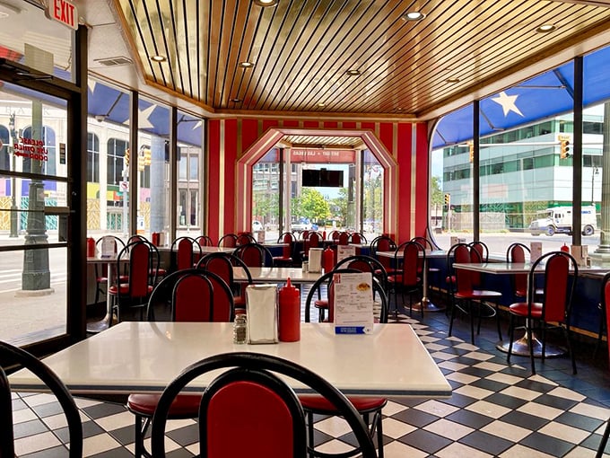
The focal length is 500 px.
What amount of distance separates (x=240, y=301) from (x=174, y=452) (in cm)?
203

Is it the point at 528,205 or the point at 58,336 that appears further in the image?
the point at 528,205

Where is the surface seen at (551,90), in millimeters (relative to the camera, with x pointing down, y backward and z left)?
(-1761, -6367, -3129)

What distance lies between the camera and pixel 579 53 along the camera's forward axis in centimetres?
562

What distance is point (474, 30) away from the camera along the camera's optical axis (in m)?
5.16

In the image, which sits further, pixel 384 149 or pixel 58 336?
pixel 384 149

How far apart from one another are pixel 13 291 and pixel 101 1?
9.22ft

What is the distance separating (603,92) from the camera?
5.46 meters

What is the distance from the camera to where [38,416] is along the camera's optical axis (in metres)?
3.26

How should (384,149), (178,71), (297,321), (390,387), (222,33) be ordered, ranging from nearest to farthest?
(390,387) < (297,321) < (222,33) < (178,71) < (384,149)

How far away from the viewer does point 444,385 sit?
154 centimetres

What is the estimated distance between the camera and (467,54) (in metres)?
5.94

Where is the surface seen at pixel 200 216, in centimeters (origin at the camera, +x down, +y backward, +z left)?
(-23, -947, 198)

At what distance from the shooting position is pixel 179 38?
5.42 m

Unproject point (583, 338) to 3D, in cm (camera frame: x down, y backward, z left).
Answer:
(116, -533, -296)

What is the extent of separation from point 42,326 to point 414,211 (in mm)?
6563

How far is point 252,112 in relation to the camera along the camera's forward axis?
9.29 meters

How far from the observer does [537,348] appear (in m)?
4.91

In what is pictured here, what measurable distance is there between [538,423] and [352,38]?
162 inches

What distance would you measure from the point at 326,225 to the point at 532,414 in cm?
980

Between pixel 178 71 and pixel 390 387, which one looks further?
pixel 178 71

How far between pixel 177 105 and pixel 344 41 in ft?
13.0

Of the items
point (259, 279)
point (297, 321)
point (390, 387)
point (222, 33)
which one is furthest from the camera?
point (222, 33)
